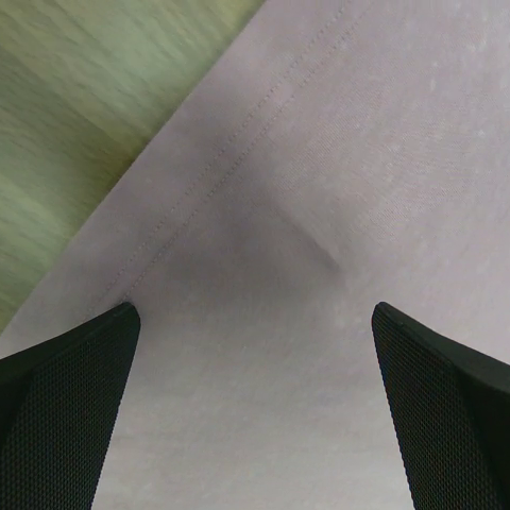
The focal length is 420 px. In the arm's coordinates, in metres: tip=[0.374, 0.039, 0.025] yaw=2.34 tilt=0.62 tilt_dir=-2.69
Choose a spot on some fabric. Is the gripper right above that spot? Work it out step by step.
Fabric: pixel (400, 153)
Going straight down, the gripper lands at: (246, 300)
Offset right in the picture ~ 0.059 m
Offset up in the picture ~ 0.054 m
Picture right, in the arm's axes = (cos(yaw), sin(yaw)) = (cos(2.34), sin(2.34)) = (-0.696, 0.718)
Picture up, in the arm's axes = (-sin(yaw), cos(yaw)) = (-0.718, -0.696)
Move = offset right * picture right + offset up * picture up = 0.059 * (-0.696, 0.718) + 0.054 * (-0.718, -0.696) = (-0.080, 0.005) m
Goal = tip + move = (0.374, 0.039) + (-0.080, 0.005) = (0.294, 0.044) m
Length of the move = sqrt((-0.080)**2 + 0.005**2) = 0.080 m
Lined up (within 0.02 m)? 0.080 >= 0.02, so no
